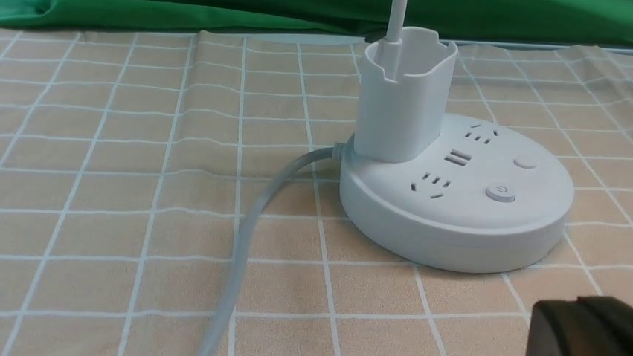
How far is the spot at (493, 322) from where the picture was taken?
0.327 metres.
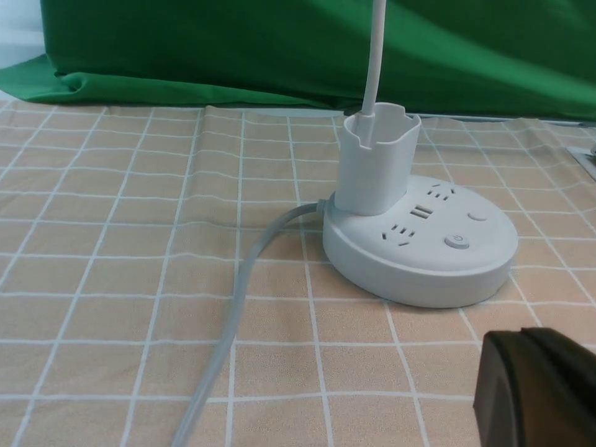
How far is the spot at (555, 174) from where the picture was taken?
0.524 metres.
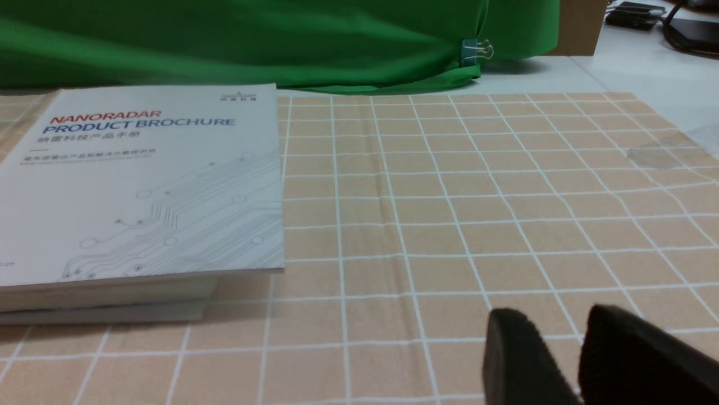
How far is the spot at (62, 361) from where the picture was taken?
0.290 metres.
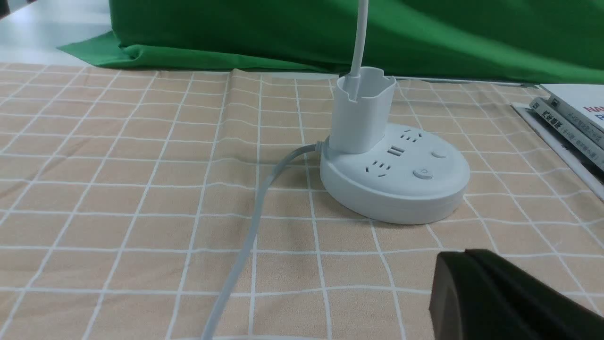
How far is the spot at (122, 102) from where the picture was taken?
0.494 metres.
